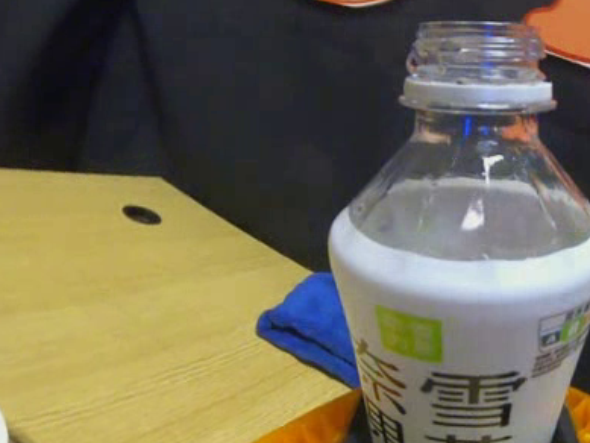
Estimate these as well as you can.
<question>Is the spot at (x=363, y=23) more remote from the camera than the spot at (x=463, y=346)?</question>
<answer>Yes.</answer>
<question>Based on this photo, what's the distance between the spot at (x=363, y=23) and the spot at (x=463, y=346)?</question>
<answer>Approximately 21 in.</answer>
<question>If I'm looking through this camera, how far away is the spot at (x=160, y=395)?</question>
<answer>Close to 12 in.</answer>
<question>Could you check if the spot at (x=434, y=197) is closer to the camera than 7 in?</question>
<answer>Yes.</answer>
